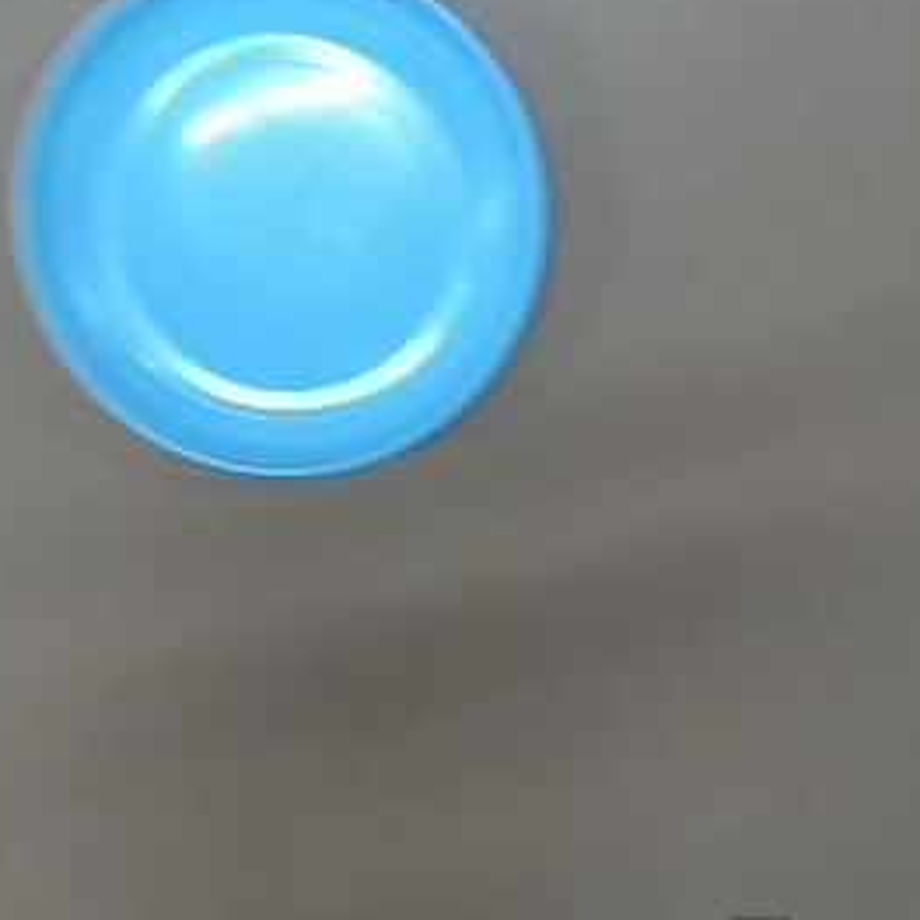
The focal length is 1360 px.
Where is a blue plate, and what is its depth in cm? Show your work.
Pixel: (278, 187)
Endpoints: (12, 211), (543, 211)
Apparent size = 543 - 12 = 531 px
Real size ~ 19.9 cm
Distance from the camera = focal length * real size / apparent size = 1360 * 19.9 / 531 = 51.0 cm
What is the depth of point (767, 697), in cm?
57.0
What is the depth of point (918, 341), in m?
0.540
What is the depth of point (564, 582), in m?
0.560
